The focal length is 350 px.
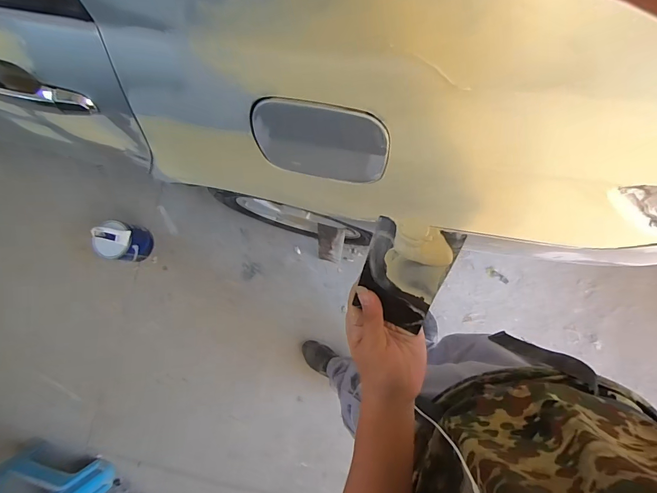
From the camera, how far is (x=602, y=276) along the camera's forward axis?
1233mm

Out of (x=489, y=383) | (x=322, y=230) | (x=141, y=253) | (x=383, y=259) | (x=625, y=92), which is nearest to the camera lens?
(x=383, y=259)

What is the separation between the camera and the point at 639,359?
122.9 cm

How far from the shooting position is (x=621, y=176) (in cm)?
44.8

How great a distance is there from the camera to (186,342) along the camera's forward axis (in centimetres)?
145.1

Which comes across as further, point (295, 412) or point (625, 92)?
point (295, 412)

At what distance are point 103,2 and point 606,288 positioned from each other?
1.554 m

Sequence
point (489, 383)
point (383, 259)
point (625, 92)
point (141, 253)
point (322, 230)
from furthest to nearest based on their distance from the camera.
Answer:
point (141, 253) → point (322, 230) → point (489, 383) → point (625, 92) → point (383, 259)

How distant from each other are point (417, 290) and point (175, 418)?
4.670ft

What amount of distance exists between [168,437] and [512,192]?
1.493 m

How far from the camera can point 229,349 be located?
144.3cm

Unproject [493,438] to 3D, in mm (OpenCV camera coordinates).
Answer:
(169, 197, 357)

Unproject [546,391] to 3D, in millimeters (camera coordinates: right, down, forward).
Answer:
(248, 164, 395)

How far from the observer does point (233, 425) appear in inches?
55.00

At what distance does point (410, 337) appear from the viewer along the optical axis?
0.362m

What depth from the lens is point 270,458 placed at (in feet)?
4.371

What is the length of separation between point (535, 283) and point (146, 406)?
5.185ft

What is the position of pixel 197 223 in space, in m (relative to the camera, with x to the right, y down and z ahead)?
(-0.550, -0.096, 1.460)

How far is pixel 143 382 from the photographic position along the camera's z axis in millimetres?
1406

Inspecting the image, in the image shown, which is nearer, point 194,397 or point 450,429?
point 450,429

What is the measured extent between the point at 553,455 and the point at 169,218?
1.418 meters

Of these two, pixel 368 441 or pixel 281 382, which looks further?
pixel 281 382

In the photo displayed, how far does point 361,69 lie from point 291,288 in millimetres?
1088
